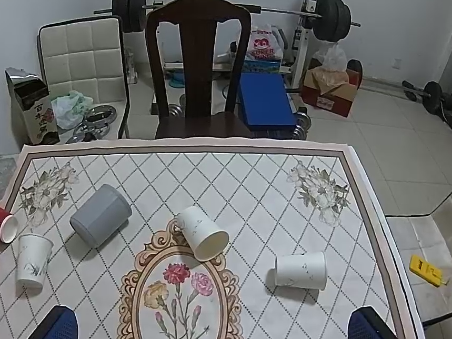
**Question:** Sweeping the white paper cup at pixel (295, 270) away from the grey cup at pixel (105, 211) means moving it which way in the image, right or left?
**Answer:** right

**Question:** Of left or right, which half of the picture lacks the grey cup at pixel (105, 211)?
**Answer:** right

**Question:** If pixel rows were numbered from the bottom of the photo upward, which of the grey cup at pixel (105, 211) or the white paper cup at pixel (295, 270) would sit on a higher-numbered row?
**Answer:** the grey cup

